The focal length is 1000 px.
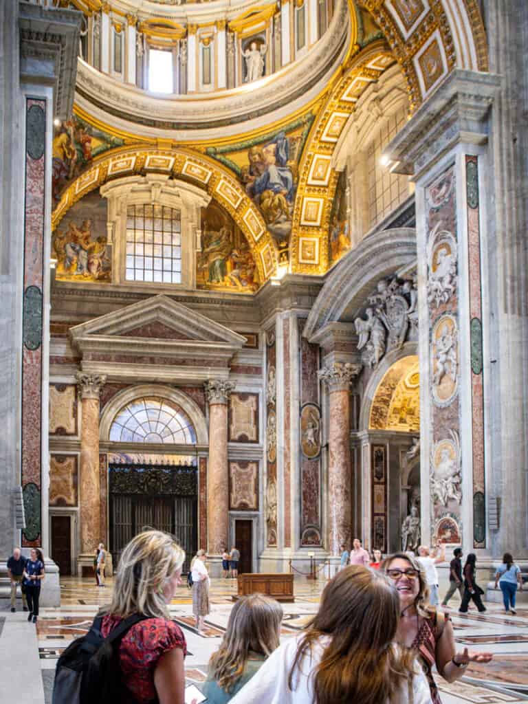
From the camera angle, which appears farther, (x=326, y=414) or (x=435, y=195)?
(x=326, y=414)

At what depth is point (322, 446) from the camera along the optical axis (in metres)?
25.6

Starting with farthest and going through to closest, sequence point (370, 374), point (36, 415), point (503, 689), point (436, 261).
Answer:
point (370, 374) → point (436, 261) → point (36, 415) → point (503, 689)

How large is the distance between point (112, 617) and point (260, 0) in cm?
2496

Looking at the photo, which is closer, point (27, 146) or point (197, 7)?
point (27, 146)

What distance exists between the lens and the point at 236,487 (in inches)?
1067

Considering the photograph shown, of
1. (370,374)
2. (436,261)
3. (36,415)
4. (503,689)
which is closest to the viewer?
(503,689)

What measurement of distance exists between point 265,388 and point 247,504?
3.20m

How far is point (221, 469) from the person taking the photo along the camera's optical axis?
26641 millimetres

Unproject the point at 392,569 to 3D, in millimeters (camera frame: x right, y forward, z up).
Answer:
(436, 3395, -740)

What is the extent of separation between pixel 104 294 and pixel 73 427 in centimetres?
366

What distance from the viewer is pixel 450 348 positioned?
16750 mm

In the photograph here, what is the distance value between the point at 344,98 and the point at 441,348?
953cm

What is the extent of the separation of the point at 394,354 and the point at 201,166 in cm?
815

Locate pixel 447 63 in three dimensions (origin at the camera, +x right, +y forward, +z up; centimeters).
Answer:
(324, 1759, 508)

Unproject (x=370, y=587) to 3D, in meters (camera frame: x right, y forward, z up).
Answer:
(0.24, 2.25, -0.53)

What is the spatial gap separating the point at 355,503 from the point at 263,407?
4495 millimetres

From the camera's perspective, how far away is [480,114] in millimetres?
16750

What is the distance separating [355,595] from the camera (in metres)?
2.24

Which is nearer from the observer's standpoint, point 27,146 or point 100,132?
point 27,146

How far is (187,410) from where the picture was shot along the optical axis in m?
27.2

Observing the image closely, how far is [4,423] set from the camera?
14266mm

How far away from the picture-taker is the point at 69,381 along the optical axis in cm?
2638
